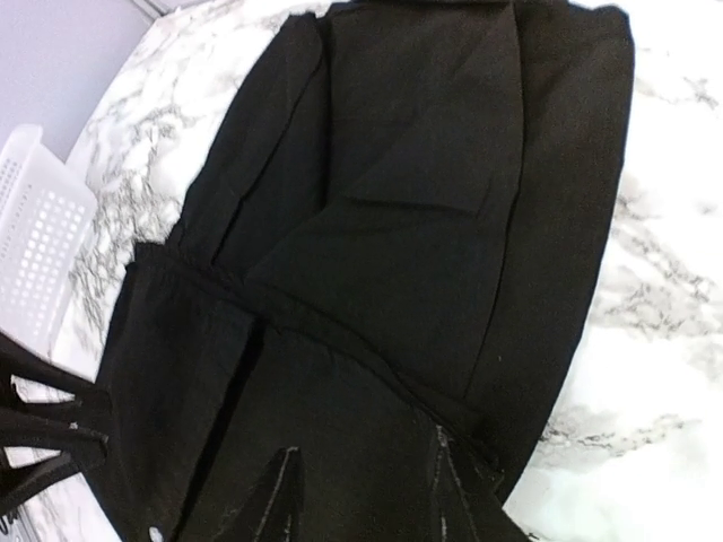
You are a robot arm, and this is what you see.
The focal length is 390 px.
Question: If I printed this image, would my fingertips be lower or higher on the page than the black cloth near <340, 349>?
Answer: lower

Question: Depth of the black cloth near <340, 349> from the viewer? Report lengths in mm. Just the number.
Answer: 166

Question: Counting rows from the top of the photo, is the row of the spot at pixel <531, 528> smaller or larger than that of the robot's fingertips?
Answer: larger

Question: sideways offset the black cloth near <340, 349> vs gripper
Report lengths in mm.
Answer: left 6

